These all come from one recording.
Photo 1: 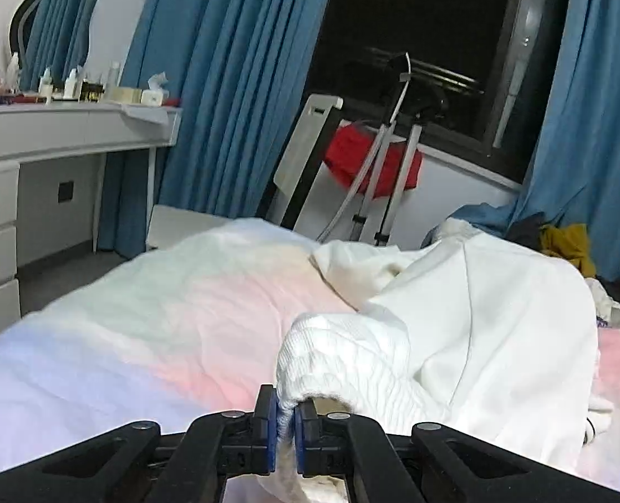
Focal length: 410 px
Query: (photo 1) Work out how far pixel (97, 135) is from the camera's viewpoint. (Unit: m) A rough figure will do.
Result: Approximately 1.3 meters.
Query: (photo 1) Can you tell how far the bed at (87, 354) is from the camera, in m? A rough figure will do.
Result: Approximately 0.3 meters.
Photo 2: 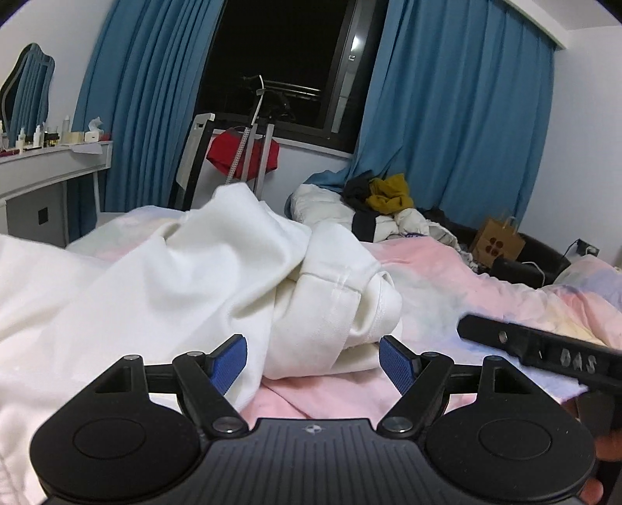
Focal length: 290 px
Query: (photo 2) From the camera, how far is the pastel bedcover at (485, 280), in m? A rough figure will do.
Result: Approximately 0.7 meters.
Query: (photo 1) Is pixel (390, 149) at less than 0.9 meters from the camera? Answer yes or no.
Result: No.
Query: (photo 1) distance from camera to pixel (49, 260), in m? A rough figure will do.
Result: Approximately 1.7 meters.
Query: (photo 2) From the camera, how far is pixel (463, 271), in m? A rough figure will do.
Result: Approximately 0.7 meters.
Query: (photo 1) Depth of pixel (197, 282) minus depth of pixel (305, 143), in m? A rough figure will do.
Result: Approximately -0.9 meters.
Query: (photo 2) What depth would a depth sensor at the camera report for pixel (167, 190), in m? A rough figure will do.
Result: Approximately 1.6 meters.
